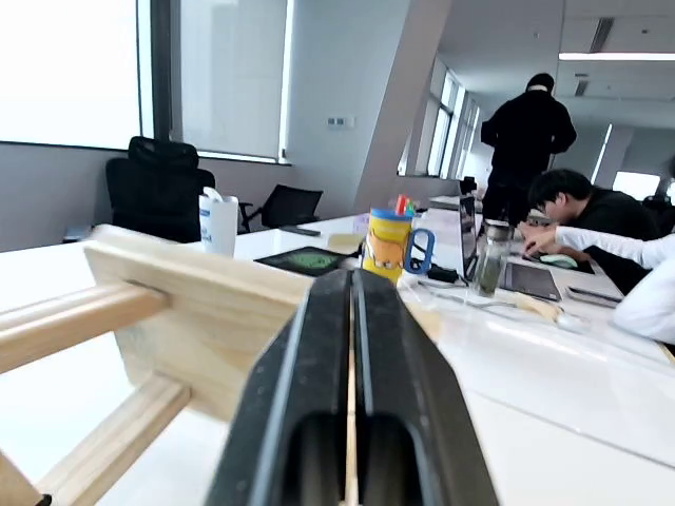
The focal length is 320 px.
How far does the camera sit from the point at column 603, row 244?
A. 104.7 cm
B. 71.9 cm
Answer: A
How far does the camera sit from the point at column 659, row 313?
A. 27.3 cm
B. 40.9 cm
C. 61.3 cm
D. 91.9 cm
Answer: C
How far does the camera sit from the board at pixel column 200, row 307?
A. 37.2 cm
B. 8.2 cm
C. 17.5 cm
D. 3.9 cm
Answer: C
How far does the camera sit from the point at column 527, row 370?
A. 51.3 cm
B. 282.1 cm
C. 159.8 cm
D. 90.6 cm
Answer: A
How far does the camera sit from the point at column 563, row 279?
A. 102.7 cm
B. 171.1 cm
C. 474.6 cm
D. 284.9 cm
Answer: A
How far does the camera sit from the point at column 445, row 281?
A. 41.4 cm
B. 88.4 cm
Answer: B
